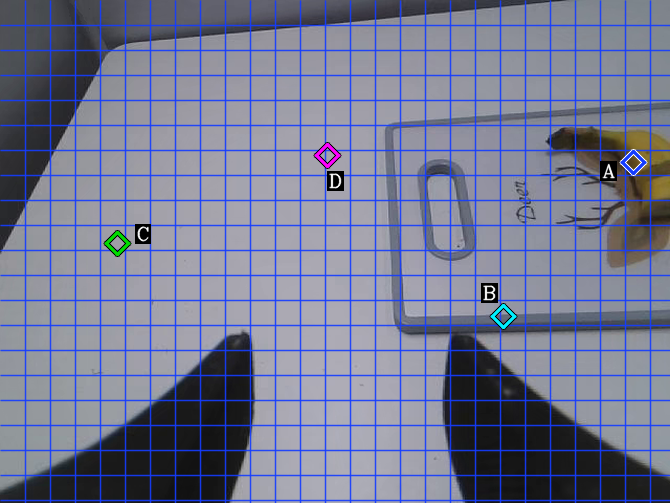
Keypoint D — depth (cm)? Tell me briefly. From the lens, keypoint D is about 49.8 centimetres away.
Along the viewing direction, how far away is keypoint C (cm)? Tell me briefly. Looking through the camera, keypoint C is about 45.5 centimetres away.
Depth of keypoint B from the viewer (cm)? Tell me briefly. Along the camera's viewing axis, keypoint B is 36.1 centimetres out.
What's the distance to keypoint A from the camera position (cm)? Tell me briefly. The distance between the lens and keypoint A is 41.6 centimetres.
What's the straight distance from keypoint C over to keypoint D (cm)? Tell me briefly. The direct distance between keypoint C and keypoint D works out to 20.6 centimetres.
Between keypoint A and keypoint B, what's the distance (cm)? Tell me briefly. From keypoint A to keypoint B it is 17.7 centimetres.
